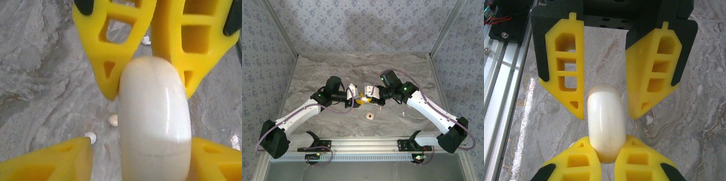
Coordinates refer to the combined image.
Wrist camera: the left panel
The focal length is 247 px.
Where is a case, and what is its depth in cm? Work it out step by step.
Location: (154, 133)
Opposite edges: (119, 135), (190, 129)
Apparent size = √((190 − 119)² + (135 − 129)²) = 71 px
Actual size ≈ 2.0 cm
Depth = focal length × actual size / apparent size = 247 × 2.0 / 71 = 7.0 cm
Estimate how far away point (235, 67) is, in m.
0.388
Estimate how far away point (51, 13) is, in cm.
49.6
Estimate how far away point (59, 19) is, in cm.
48.3
